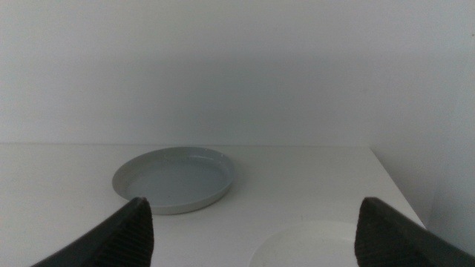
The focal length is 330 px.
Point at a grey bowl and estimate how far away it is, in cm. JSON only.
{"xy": [175, 179], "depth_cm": 54.9}
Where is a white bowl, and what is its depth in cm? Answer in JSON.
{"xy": [308, 244], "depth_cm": 39.5}
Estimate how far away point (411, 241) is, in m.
0.086
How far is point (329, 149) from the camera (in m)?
0.655
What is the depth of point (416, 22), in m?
0.557
